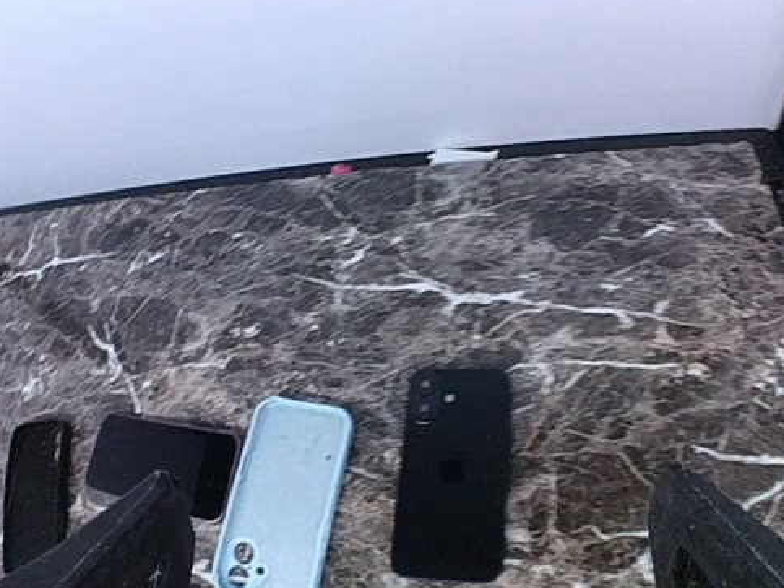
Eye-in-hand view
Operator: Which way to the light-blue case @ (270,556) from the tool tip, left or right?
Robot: left
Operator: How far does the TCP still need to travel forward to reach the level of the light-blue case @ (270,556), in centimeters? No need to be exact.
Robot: roughly 13 centimeters
